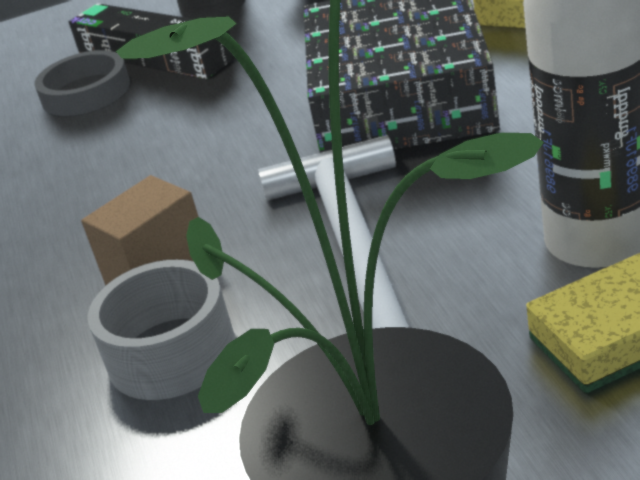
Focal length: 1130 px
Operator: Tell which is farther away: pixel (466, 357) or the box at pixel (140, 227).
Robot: The box at pixel (140, 227)
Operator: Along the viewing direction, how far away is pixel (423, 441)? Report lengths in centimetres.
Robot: Approx. 51.7 centimeters
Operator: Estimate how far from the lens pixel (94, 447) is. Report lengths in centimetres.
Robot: Approx. 72.8 centimeters
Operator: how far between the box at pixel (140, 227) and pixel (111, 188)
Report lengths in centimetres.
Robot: Approx. 19.4 centimeters
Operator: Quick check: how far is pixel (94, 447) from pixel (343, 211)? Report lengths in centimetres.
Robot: Approx. 33.7 centimeters
